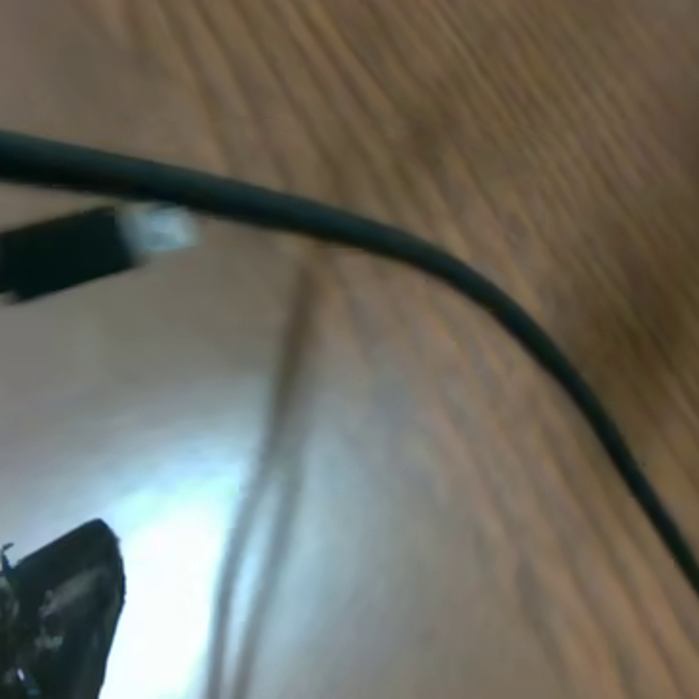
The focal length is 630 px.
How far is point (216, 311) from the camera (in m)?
0.236
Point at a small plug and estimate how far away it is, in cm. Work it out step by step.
Position in the image: (76, 247)
Endpoints: (73, 213), (90, 279)
Size in the image = √((90 - 73)² + (279 - 213)²) = 68 px
Real size ≈ 2.7 cm
Distance from the camera = focal length × real size / size in the image = 630 × 2.7 / 68 = 25.0 cm
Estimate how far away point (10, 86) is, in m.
0.246
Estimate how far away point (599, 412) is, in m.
0.221
